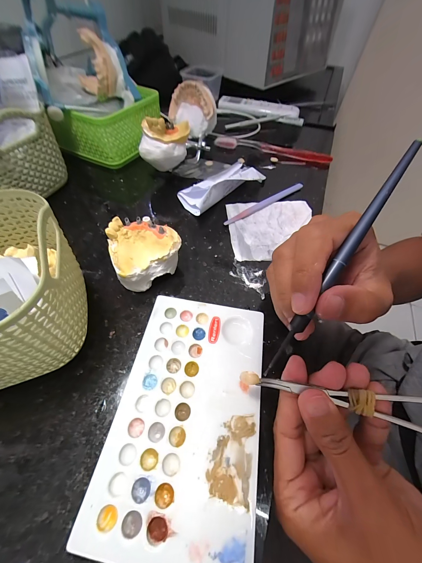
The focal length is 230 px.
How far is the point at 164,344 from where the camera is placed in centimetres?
17.7

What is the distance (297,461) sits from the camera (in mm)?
132

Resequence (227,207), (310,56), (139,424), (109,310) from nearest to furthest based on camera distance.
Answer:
1. (139,424)
2. (109,310)
3. (227,207)
4. (310,56)

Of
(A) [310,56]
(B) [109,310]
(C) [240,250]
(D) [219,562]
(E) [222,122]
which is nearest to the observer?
(D) [219,562]

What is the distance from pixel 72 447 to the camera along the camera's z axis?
146 millimetres

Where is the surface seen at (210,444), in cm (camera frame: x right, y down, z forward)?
(0.0, 10.1, 14.1)

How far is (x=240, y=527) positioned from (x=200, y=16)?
88.9 cm

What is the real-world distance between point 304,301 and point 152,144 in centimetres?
25.3

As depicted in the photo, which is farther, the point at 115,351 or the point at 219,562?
the point at 115,351

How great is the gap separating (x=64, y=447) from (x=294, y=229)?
11.24 inches

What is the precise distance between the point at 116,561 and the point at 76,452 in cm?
5.8

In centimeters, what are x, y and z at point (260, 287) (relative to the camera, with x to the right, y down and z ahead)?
(4.9, 0.6, 22.3)

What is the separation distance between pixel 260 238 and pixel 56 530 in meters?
0.271

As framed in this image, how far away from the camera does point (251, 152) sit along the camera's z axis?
38.4 cm

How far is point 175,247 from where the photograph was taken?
203mm

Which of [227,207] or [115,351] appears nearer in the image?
[115,351]

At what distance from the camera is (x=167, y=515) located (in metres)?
0.122

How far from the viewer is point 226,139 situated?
0.382 m

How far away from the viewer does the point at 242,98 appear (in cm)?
51.6

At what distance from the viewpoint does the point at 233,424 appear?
0.148 meters

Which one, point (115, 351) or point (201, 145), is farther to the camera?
point (201, 145)

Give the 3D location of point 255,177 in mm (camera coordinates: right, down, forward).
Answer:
(58, -133, 294)

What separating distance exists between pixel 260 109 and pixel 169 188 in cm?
33.5
